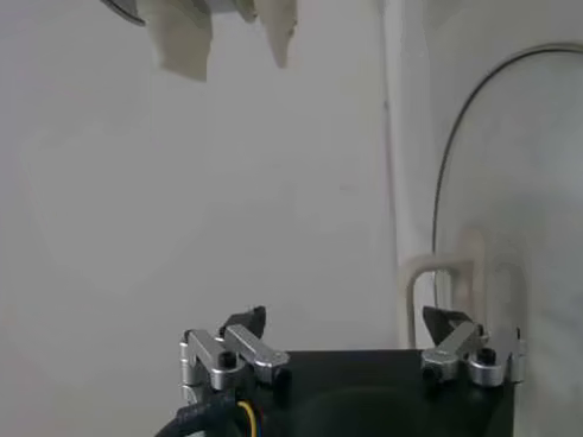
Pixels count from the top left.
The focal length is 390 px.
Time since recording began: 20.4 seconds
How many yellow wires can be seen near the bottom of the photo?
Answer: There is one yellow wire.
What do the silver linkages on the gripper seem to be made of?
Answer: They seem to be made of metal.
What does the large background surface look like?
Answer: A plain, pale whitish surface
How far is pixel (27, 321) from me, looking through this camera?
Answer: 57.4 centimetres.
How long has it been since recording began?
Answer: 20.4 seconds
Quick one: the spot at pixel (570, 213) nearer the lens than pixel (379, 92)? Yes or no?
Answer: Yes.
